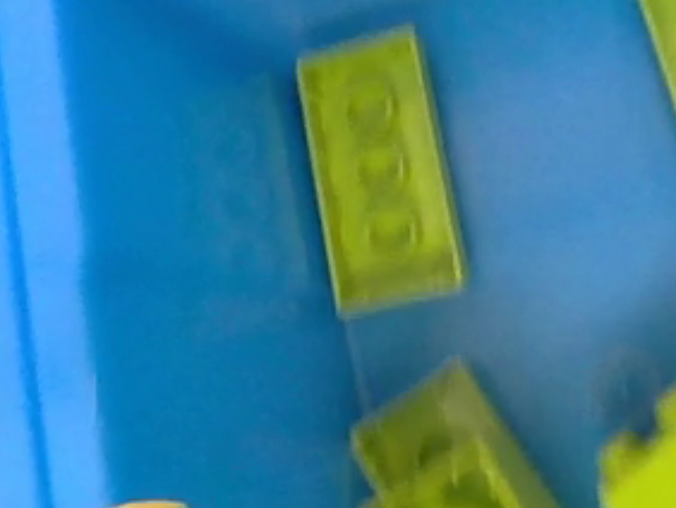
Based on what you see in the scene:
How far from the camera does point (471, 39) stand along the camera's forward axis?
0.772ft

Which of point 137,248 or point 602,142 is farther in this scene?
point 602,142

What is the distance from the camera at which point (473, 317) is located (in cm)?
23.0

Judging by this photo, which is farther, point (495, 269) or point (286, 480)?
point (495, 269)

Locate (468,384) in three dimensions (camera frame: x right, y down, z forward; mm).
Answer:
(31, 30, 217)

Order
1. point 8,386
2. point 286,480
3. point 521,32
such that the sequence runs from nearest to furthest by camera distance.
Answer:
point 8,386, point 286,480, point 521,32

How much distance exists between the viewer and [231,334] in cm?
18.0

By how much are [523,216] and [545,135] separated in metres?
0.021

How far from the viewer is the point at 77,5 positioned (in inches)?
6.16

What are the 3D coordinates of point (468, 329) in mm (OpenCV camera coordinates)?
(32, 18, 230)

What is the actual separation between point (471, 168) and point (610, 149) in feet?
0.114

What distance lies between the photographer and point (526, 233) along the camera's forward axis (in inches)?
8.97

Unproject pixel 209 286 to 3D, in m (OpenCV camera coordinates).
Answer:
(-0.023, 0.006, 0.176)

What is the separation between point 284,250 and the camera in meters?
0.214

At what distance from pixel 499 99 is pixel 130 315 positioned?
0.119 meters

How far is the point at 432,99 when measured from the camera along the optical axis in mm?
234

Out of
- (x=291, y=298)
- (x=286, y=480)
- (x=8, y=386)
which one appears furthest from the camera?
(x=291, y=298)

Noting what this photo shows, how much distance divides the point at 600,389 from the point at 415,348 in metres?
0.046

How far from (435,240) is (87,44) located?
100 mm

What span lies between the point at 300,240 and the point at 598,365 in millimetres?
77

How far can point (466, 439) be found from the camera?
0.211 metres

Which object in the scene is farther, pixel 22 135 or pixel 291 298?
pixel 291 298

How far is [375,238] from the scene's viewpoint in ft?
0.753
